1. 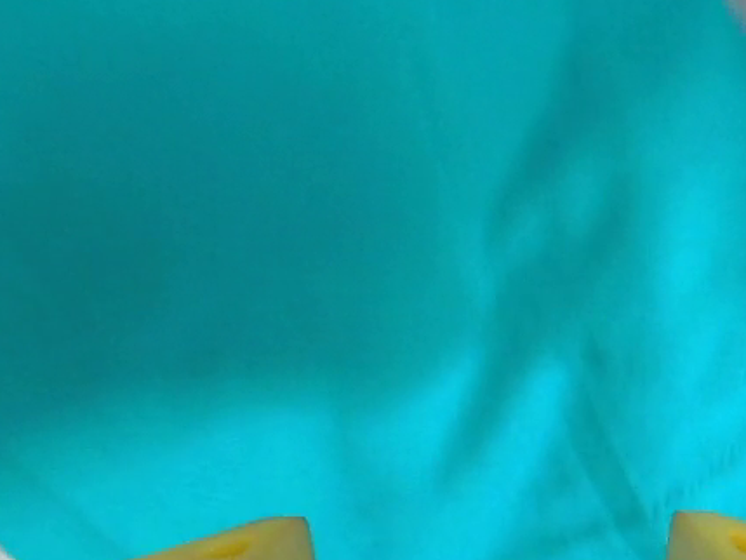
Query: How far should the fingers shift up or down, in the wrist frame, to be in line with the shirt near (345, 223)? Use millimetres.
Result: Up 18 mm.
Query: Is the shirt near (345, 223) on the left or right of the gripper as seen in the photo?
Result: Left.
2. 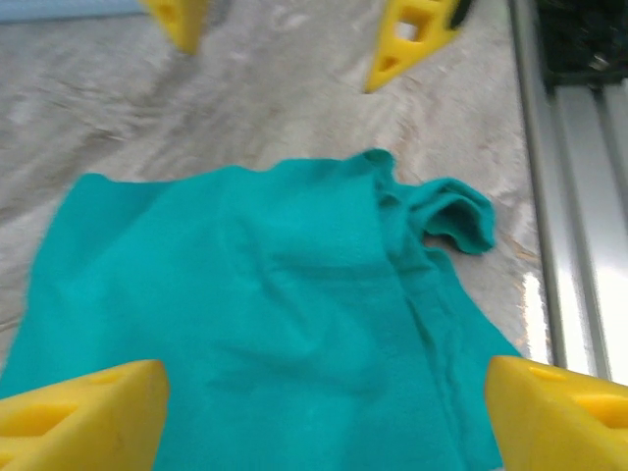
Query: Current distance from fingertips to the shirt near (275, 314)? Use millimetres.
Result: 89 mm.
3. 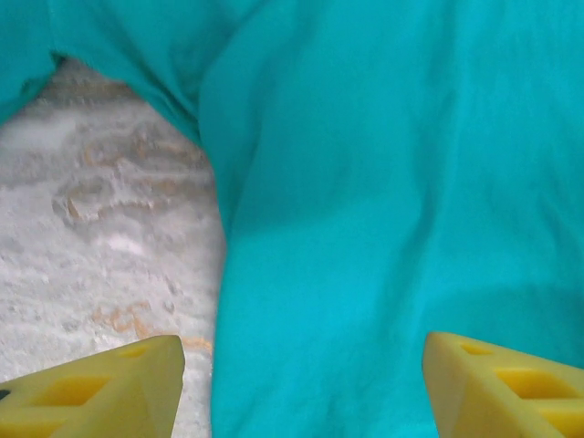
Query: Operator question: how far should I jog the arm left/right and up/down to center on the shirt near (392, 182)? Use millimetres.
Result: Right 51 mm, up 5 mm.
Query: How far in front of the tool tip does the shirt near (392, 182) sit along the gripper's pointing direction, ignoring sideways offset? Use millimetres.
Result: 119 mm.
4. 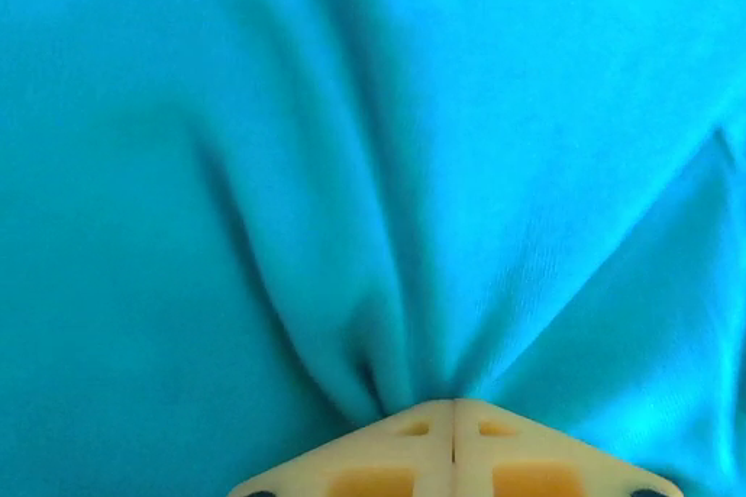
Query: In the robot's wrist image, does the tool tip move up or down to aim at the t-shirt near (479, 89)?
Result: Up.
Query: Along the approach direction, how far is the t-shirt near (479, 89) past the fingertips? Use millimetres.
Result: 24 mm.
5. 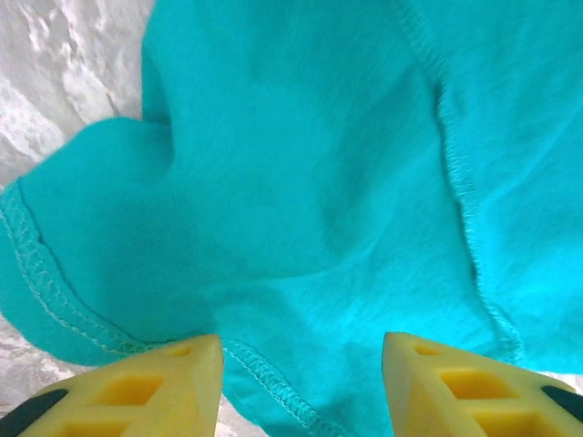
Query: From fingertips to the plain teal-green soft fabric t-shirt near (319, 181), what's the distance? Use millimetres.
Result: 51 mm.
